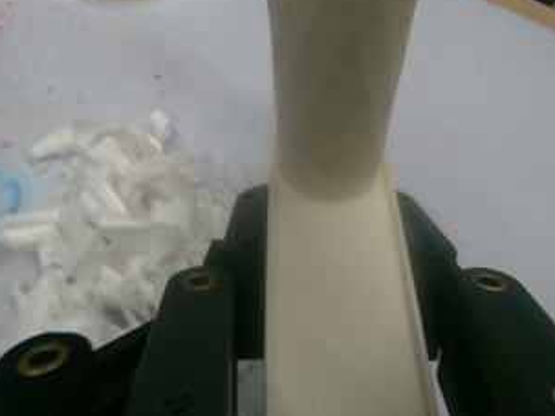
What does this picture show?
A gripper with black jaws is around a cream-coloured channel-like piece with a cylinder at its far end, above a pale surface with a pile of white scraps to the left.
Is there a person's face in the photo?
No, there isn't.
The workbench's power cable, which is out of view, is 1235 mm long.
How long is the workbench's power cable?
1235 mm
what depth is the point at (x=341, y=290) at
7.6 cm
Tell me how far into the scene the scraps at (x=112, y=198) sits, measured from the camera.
17.7 cm
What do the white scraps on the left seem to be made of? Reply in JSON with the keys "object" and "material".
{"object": "white scraps", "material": "paper or thin plastic"}
